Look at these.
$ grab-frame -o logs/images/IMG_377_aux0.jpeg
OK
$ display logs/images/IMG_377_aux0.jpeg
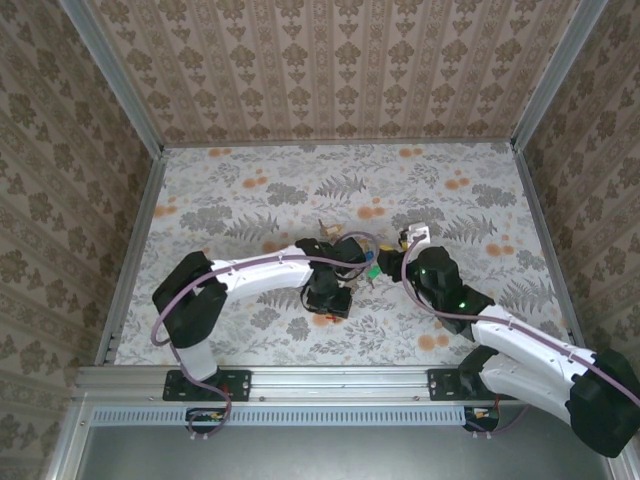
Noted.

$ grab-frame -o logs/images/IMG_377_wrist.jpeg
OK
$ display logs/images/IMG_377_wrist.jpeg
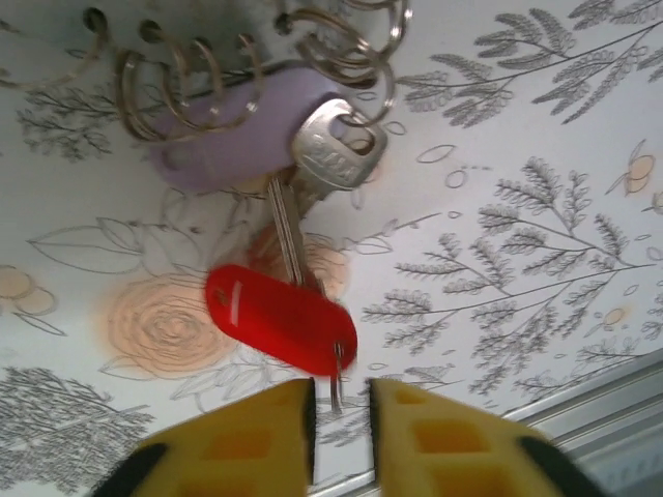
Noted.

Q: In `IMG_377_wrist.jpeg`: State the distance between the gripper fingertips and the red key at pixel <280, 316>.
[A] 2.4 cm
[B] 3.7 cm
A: [A] 2.4 cm
